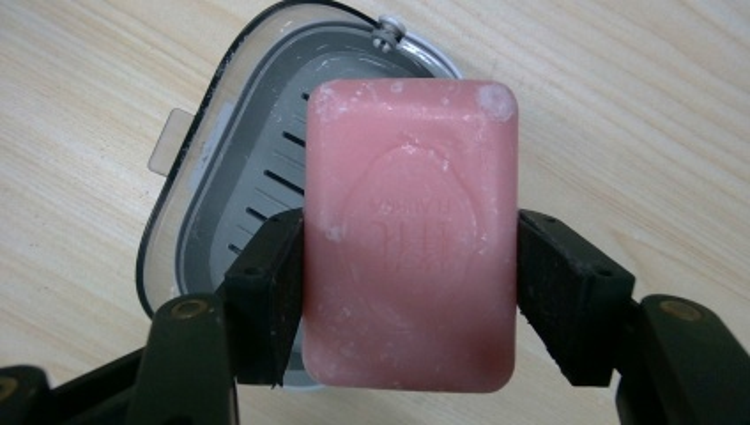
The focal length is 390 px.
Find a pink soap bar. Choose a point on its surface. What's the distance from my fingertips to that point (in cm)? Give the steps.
Where the fingertips would meet: at (404, 234), depth: about 11.2 cm
Pink soap bar: at (413, 183), depth: about 8.2 cm
Ahead = object depth - fingertip depth = 8.2 - 11.2 = -3.0 cm
Right of the fingertips: about -0.1 cm
Down from the fingertips: about -1.3 cm
Distance = sqrt(ahead^2 + right^2 + down^2) = sqrt((-3.0)^2 + (-0.1)^2 + (-1.3)^2) = 3.3 cm
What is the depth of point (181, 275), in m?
0.14
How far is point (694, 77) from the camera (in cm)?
17.5
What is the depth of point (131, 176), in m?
0.18
